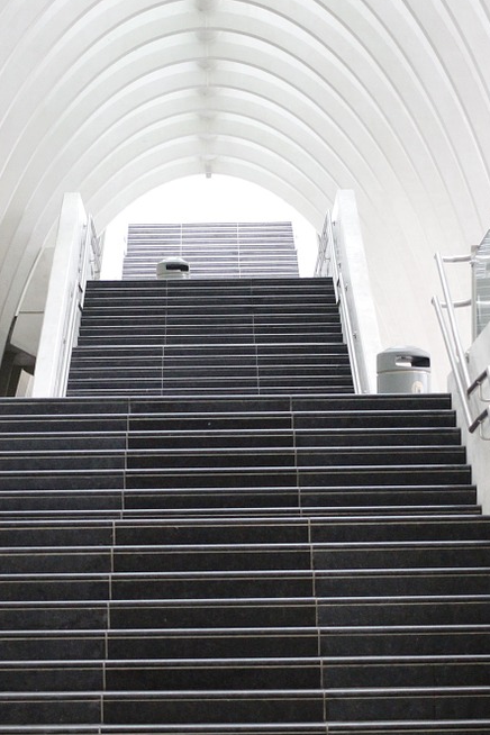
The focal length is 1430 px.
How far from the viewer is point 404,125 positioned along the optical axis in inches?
1079

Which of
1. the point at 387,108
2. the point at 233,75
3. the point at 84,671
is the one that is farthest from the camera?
the point at 233,75

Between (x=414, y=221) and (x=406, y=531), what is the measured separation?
2162 centimetres

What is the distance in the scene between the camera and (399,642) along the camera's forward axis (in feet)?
26.7

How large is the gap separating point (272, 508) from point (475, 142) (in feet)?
48.8

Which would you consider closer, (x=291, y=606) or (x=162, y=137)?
(x=291, y=606)

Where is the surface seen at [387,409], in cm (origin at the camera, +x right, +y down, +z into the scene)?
(113, 34, 1140)

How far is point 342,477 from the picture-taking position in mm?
10254

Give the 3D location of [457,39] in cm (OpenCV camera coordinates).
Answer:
(330, -507, 2252)

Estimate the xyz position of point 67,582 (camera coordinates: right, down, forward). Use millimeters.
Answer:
(-1082, 1316, 8676)

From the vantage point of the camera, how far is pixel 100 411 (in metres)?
11.6

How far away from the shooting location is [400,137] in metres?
27.8

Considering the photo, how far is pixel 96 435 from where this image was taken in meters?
10.9

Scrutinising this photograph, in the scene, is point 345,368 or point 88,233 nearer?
point 345,368

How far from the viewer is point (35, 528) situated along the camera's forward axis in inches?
365

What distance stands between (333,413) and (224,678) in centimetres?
366

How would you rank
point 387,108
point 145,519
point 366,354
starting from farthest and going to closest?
point 387,108
point 366,354
point 145,519

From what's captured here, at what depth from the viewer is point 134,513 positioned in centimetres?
970

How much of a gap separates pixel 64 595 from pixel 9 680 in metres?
0.90

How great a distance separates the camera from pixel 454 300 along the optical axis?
518 inches

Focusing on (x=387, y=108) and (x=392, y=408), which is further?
(x=387, y=108)

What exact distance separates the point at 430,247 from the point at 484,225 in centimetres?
476

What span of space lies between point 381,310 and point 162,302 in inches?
761
